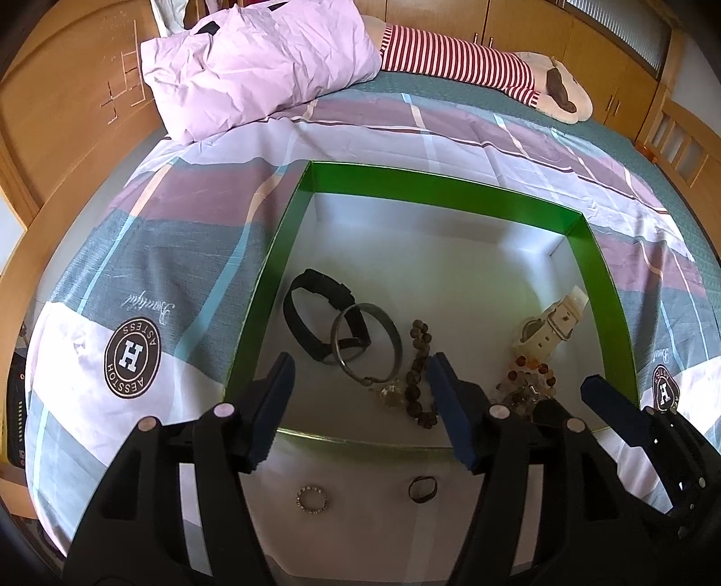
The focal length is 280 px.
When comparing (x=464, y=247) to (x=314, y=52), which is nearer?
(x=464, y=247)

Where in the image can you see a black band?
(316, 311)

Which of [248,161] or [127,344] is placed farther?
[248,161]

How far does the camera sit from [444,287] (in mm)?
244

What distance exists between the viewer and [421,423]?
17.8cm

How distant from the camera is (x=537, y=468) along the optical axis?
155 mm

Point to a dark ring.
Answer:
(422, 488)

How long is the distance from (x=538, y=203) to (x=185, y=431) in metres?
0.300

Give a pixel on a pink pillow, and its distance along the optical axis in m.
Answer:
[253, 59], 0.357 m

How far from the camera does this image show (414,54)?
0.619m

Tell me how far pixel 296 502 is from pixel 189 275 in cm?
22.6

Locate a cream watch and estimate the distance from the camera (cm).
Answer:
(552, 325), 16.4 cm

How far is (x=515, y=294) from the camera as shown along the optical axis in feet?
0.798

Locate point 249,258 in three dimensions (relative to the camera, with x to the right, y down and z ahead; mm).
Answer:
(-108, -27, 254)

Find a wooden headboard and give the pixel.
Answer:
(59, 113)

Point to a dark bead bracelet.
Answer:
[419,374]

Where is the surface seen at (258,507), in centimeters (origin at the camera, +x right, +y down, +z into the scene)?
(-7.2, 15.6, 14.0)

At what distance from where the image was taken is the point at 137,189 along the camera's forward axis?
31.0 centimetres

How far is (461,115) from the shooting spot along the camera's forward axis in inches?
18.83

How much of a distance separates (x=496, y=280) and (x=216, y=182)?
0.367 meters

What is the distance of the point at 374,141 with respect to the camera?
38.7 centimetres

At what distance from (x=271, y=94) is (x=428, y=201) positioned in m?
0.398

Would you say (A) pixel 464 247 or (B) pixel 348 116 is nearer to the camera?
(A) pixel 464 247
